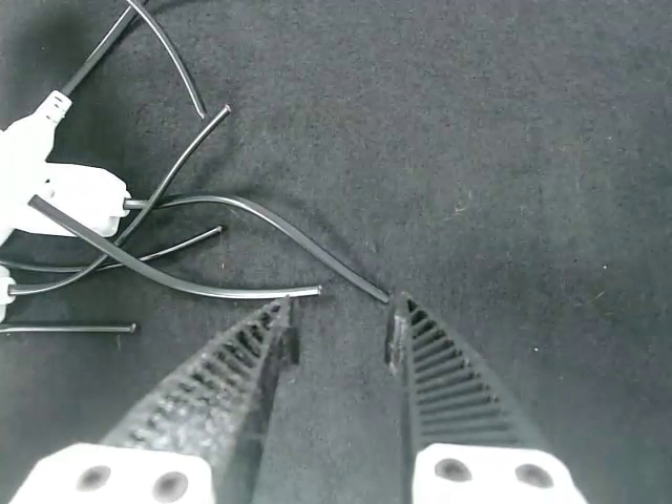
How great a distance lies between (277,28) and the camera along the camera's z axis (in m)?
0.23

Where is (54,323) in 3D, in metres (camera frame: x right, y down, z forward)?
(-0.124, 0.036, 0.216)

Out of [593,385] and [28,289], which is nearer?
[593,385]

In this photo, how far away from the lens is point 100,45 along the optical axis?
0.24 meters

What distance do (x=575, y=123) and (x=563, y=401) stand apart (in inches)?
4.45

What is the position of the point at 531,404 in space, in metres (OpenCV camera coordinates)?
(0.077, 0.061, 0.182)

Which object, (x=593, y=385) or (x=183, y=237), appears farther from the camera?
(x=183, y=237)

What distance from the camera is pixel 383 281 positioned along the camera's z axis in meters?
0.20

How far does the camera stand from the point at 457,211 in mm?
200

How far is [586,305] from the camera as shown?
0.612 ft

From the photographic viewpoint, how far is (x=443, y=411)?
9.2 cm

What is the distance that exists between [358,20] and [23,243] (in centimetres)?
18.9

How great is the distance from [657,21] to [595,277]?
117 millimetres

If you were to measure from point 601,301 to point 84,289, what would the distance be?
0.717ft

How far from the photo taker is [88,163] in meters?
0.23

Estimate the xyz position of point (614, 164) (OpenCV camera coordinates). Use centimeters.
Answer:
(11.6, -3.3, 19.5)

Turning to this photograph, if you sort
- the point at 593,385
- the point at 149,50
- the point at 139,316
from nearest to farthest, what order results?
the point at 593,385 → the point at 139,316 → the point at 149,50

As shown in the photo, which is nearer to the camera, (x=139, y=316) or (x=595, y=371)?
(x=595, y=371)

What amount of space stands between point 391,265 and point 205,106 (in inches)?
4.57

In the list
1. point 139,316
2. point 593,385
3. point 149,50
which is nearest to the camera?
point 593,385

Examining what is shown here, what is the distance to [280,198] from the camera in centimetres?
21.2

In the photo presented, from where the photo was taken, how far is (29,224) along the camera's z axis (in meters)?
0.21

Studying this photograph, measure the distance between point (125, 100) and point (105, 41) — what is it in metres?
0.04
